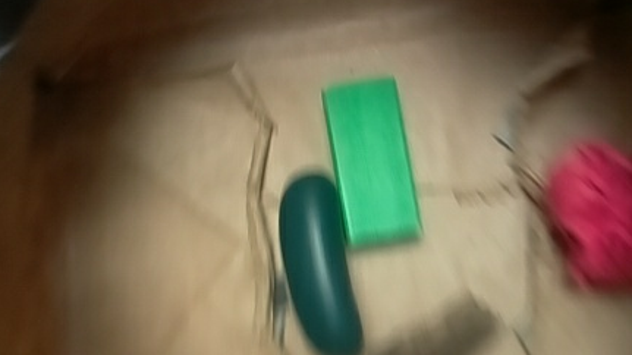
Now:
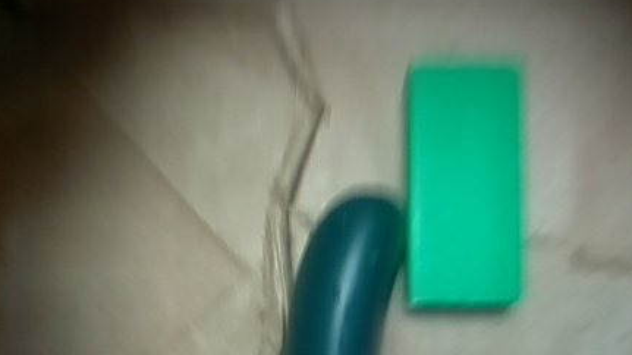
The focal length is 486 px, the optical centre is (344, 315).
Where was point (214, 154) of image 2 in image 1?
[204, 168]
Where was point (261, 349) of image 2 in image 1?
[257, 293]
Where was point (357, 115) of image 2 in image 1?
[295, 127]
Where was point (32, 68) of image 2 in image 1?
[64, 127]
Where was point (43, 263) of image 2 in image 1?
[95, 262]
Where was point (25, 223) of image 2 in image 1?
[77, 236]
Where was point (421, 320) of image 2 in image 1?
[360, 255]
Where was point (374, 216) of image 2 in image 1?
[318, 187]
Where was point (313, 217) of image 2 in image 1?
[277, 195]
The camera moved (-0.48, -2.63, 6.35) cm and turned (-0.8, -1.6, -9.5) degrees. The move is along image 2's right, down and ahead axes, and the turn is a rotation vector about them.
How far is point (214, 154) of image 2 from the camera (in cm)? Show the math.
In image 1: (204, 168)
Lens distortion: small
Corrected for the turn = (204, 168) rotated by (0.8, 1.6, 9.5) degrees = (244, 142)
Disparity in x = 244 - 214 = 30 px
Pixels from centre = 244 - 344 = -100 px
Depth = (focal length * move right - pixels from centre * move ahead) / disparity = (486 * (-0.48) - (-100) * 6.35) / 30 = (-233.28 - (-635)) / 30 = 401.72 / 30 = 13.4 cm
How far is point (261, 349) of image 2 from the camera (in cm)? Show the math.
In image 1: (257, 293)
Lens distortion: small
Corrected for the turn = (257, 293) rotated by (0.8, 1.6, 9.5) degrees = (276, 273)
Disparity in y = 273 - 349 = -76 px
Pixels from centre = 273 - 315 = -42 px
Depth = (focal length * move down - pixels from centre * move ahead) / disparity = (486 * (-2.63) - (-42) * 6.35) / (-76) = (-1278.18 - (-266.7)) / (-76) = -1011.48 / (-76) = 13.3 cm
